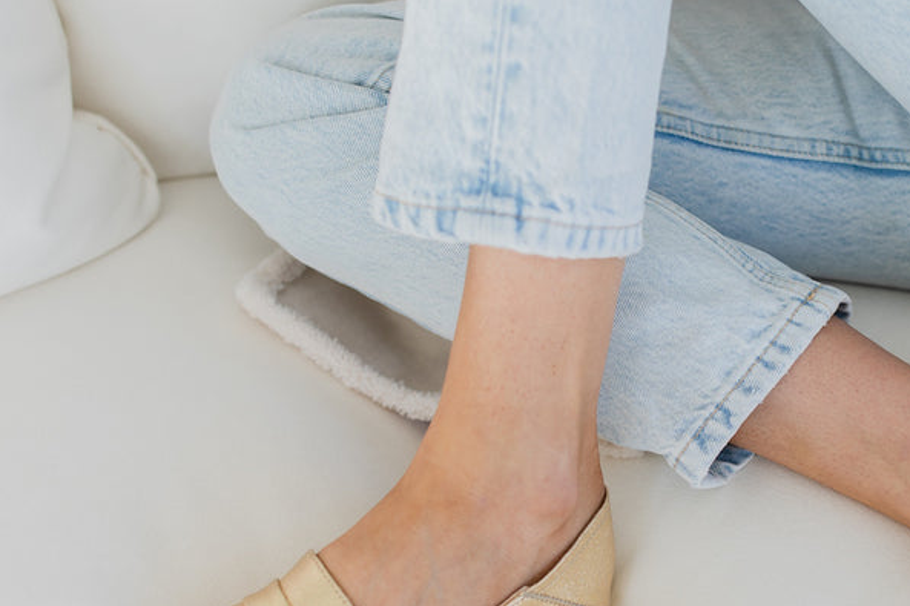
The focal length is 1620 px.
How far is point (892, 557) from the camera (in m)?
0.805
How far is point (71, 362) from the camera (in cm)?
92.2
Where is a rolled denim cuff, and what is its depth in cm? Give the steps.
Position in the image: (504, 227)
Edges: (370, 209), (639, 244)
Size in pixels = √((639 - 370)² + (244 - 209)²) = 271 px
Physical size ≈ 11.8 cm
Distance = focal length × physical size / size in pixels = 1620 × 11.8 / 271 = 70.5 cm
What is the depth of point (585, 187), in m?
0.703
